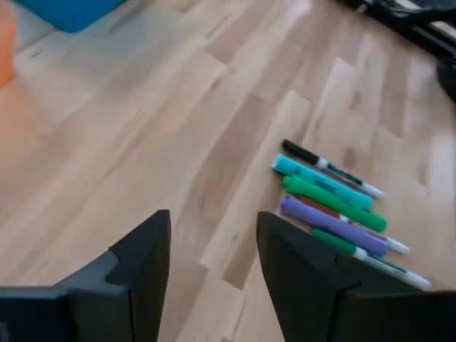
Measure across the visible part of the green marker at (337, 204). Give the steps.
Physical size ~ 12.6 cm
Edge pixels: (283, 179), (386, 226)
Apparent size = sqrt((386 - 283)**2 + (226 - 179)**2) = 113 px
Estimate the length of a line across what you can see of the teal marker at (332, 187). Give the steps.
Physical size ~ 12.2 cm
Edge pixels: (274, 160), (371, 206)
Apparent size = sqrt((371 - 274)**2 + (206 - 160)**2) = 107 px
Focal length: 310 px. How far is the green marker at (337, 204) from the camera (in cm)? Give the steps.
Distance from the camera = focal length * physical size / apparent size = 310 * 12.6 / 113 = 34.6 cm
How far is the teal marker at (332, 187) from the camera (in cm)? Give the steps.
Distance from the camera = focal length * physical size / apparent size = 310 * 12.2 / 107 = 35.3 cm
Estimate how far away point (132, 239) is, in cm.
8.0
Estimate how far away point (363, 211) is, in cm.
33.2
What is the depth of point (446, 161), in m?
0.449
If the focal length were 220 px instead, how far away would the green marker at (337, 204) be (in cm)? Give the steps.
Distance from the camera = focal length * physical size / apparent size = 220 * 12.6 / 113 = 24.5 cm
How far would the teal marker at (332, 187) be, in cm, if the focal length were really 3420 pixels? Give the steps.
Distance from the camera = focal length * physical size / apparent size = 3420 * 12.2 / 107 = 389.9 cm
